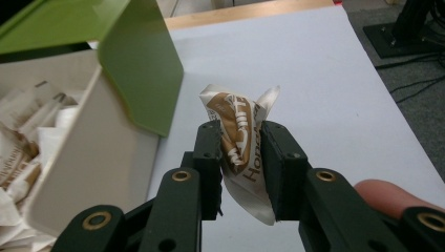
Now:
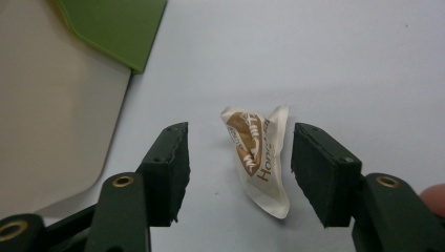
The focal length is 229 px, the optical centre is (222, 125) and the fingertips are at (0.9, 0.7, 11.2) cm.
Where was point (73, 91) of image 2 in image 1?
[128, 161]
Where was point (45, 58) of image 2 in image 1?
[116, 142]
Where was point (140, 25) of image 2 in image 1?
[166, 101]
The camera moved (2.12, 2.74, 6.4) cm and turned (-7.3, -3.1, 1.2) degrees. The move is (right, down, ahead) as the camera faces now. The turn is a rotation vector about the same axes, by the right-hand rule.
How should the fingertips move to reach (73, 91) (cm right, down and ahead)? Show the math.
Match in image 1: (128, 161)
Lens distortion: small
Corrected for the turn = (128, 161) rotated by (7.3, 3.1, -1.2) degrees = (144, 133)
Shift in x = 144 - 73 = 71 px
Pixels from centre = 144 - 222 = -78 px
Depth = (focal length * move right - pixels from centre * move ahead) / shift = (229 * 2.12 - (-78) * 6.4) / 71 = (485.48 - (-499.2)) / 71 = 984.68 / 71 = 13.9 cm
Right of the camera = (x - centre x) * depth / focal length = (73 - 222) * 13.9 / 229 = -9.0 cm
Down from the camera = (y - centre y) * depth / focal length = (91 - 125) * 13.9 / 229 = -2.1 cm
Offset = (right, down, depth) - fingertips = (-9.0, -2.1, 13.9) - (0.9, 0.7, 11.2) = (-9.9, -2.8, 2.7) cm
Between the fingers? no
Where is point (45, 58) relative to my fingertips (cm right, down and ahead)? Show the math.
Match in image 1: (116, 142)
Lens distortion: small
Corrected for the turn = (116, 142) rotated by (7.3, 3.1, -1.2) degrees = (131, 115)
Shift in x = 131 - 45 = 86 px
Pixels from centre = 131 - 222 = -91 px
Depth = (focal length * move right - pixels from centre * move ahead) / shift = (229 * 2.12 - (-91) * 6.4) / 86 = (485.48 - (-582.4)) / 86 = 1067.88 / 86 = 12.4 cm
Right of the camera = (x - centre x) * depth / focal length = (45 - 222) * 12.4 / 229 = -9.6 cm
Down from the camera = (y - centre y) * depth / focal length = (58 - 125) * 12.4 / 229 = -3.6 cm
Offset = (right, down, depth) - fingertips = (-9.6, -3.6, 12.4) - (0.9, 0.7, 11.2) = (-10.5, -4.3, 1.2) cm
Between the fingers? no
